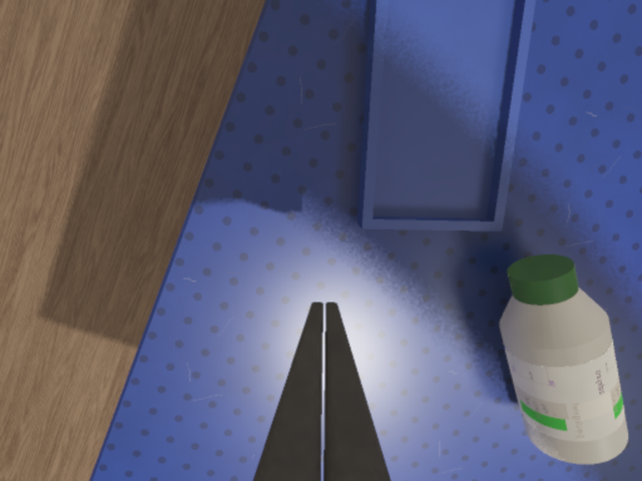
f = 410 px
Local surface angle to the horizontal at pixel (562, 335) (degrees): 36°
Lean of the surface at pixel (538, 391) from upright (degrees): 31°
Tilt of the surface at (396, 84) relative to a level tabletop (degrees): 0°
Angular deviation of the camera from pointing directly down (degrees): 15°
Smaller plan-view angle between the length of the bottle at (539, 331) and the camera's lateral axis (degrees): 71°
